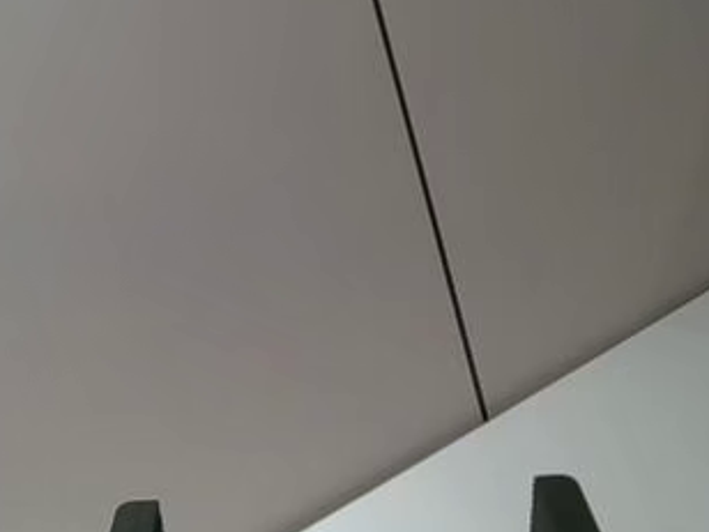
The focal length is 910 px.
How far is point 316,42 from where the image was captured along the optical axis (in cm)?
50.9

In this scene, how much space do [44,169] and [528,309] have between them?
0.333 meters

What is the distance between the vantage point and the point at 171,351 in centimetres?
50.4

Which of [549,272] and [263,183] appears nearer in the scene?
[263,183]

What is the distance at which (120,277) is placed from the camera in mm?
482

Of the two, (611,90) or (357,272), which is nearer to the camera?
(357,272)

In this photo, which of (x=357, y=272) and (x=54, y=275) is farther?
(x=357, y=272)

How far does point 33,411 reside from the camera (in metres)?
0.473

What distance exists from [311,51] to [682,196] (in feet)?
1.044

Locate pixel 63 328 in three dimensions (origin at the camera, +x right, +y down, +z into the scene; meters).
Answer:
(-0.153, 0.033, 0.472)

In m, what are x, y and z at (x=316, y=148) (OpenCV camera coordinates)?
(-0.022, -0.068, 0.522)

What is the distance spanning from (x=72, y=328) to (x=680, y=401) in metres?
0.369

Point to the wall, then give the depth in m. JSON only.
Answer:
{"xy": [24, 134], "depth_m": 0.442}

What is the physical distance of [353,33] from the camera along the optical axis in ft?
1.702

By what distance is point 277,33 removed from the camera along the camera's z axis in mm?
497

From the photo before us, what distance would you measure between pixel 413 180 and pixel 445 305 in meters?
0.086

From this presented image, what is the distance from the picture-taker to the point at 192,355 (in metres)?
0.511

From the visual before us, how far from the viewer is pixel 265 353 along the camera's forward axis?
53.2 cm
